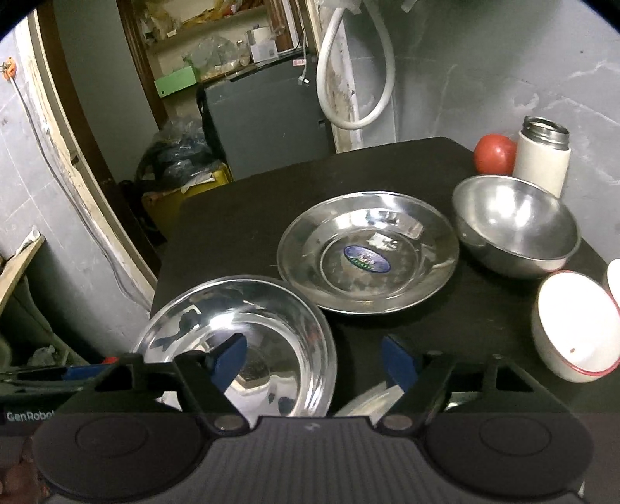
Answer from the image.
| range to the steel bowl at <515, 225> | 9.0 in |
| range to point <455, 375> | 3.0 in |
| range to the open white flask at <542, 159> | 8.6 in |
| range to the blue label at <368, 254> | 10.7 in |
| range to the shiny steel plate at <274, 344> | 7.5 in |
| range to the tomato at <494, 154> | 11.3 in |
